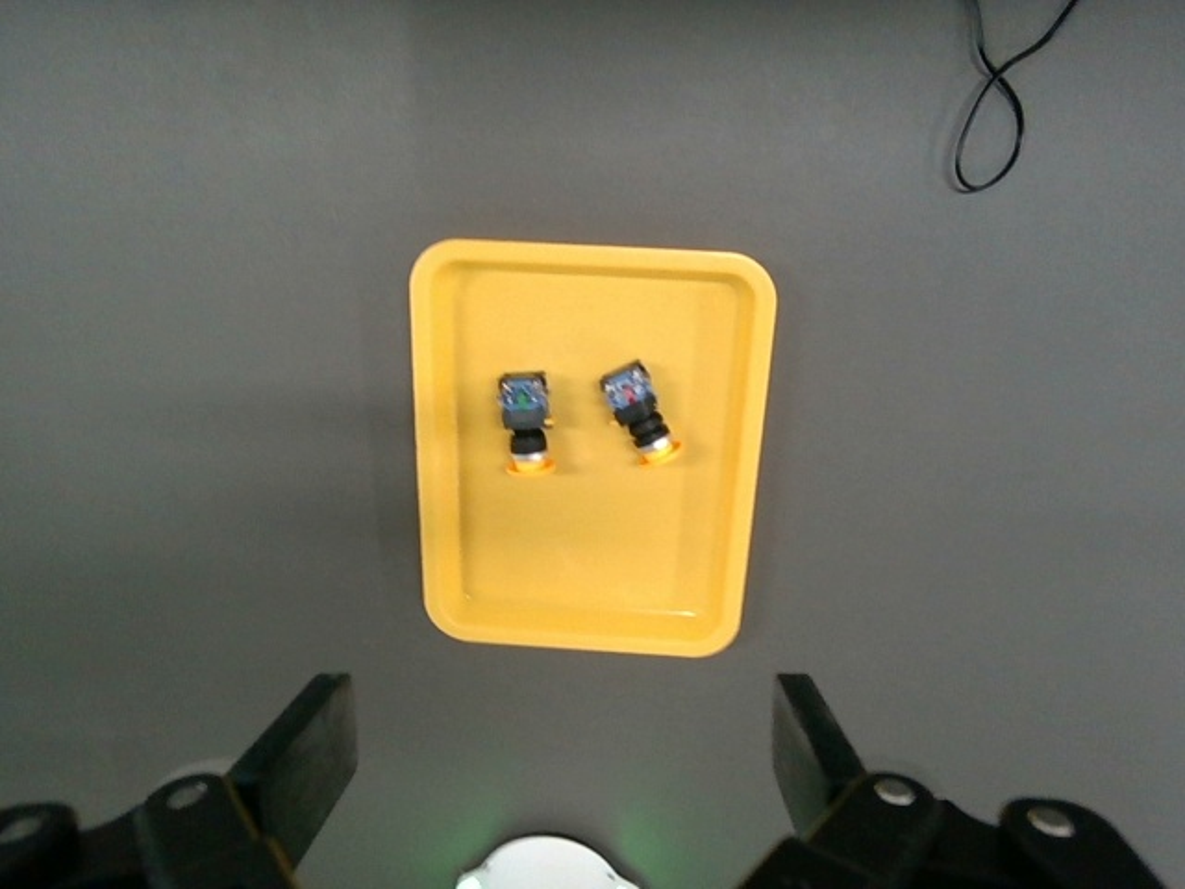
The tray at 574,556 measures 269 mm across.
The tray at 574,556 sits 619 mm from the camera.
